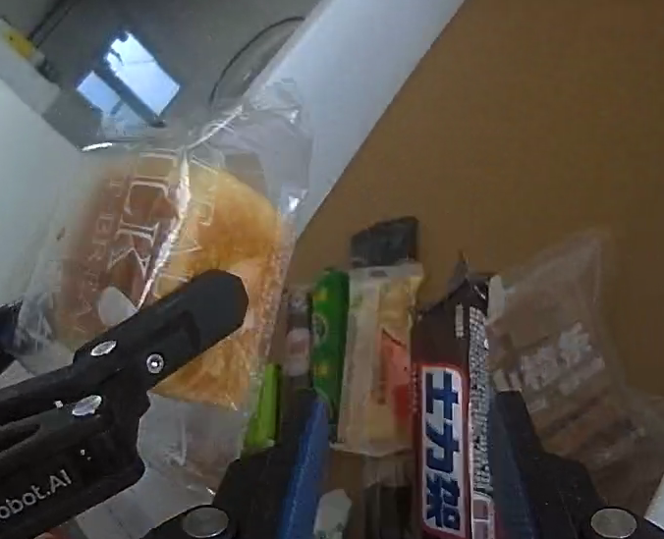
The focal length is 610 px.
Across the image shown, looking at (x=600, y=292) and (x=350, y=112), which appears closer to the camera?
(x=600, y=292)

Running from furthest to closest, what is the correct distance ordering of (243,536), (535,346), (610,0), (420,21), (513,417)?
(420,21) > (610,0) > (535,346) > (513,417) > (243,536)

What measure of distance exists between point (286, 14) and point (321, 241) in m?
1.79

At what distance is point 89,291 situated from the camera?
0.557 feet

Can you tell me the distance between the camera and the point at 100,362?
137 millimetres

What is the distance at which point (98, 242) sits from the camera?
173 mm

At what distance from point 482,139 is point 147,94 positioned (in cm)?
211.0

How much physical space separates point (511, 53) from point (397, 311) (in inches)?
8.02

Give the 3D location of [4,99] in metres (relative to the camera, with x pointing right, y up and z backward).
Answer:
(-1.037, 0.514, -1.637)

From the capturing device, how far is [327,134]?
39.8 cm

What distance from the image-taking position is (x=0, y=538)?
0.325ft

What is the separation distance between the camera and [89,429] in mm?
114

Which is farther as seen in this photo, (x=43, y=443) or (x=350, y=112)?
(x=350, y=112)

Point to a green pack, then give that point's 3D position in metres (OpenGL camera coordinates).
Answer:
(329, 328), at (-0.001, -0.030, -0.302)

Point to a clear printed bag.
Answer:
(555, 357)

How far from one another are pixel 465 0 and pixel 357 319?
0.29m

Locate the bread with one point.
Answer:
(230,225)

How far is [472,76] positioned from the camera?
38.4 centimetres

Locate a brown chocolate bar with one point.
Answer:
(457, 466)

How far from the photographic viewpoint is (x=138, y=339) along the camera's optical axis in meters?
0.14

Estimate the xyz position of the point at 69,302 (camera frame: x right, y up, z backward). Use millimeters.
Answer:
(-81, -11, -174)
